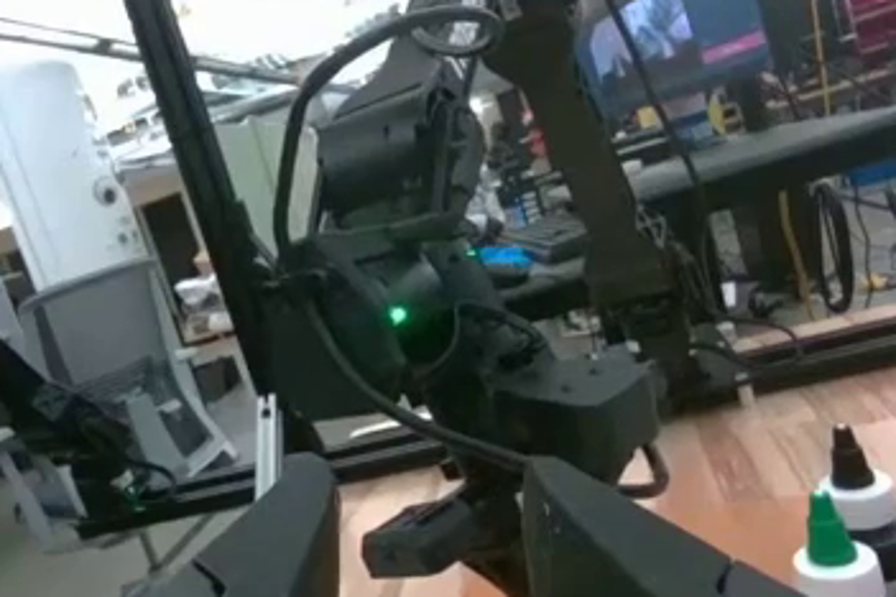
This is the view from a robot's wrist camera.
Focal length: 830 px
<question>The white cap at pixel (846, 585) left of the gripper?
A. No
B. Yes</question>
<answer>A</answer>
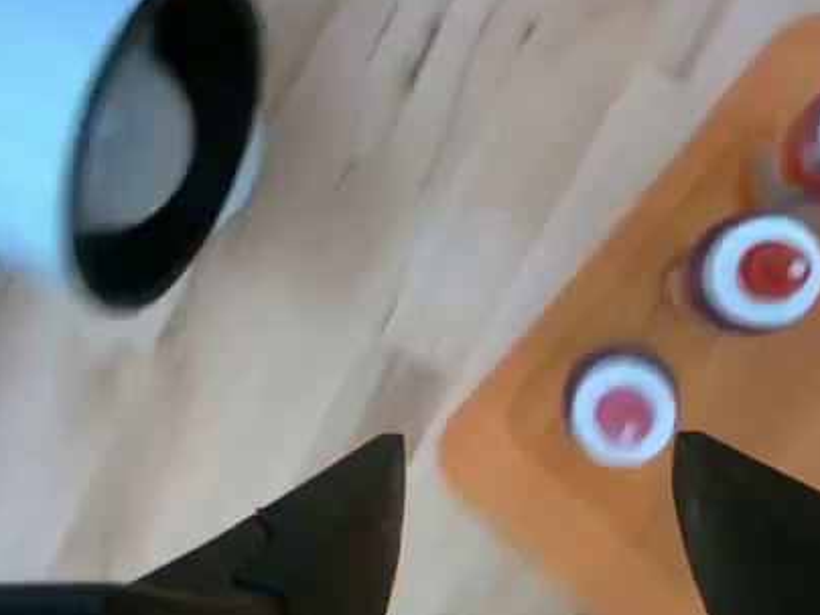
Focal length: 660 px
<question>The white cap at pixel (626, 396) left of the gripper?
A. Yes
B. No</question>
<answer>B</answer>
